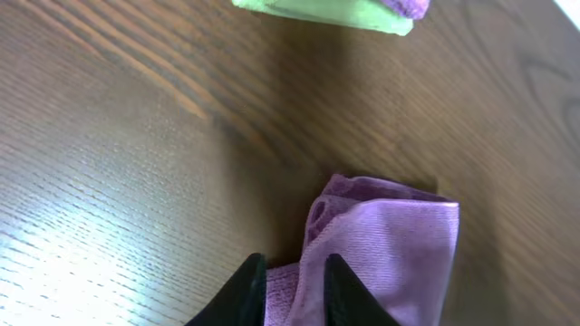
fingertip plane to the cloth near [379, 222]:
104 mm.
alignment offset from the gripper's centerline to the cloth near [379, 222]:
Right by 64 mm and down by 61 mm.
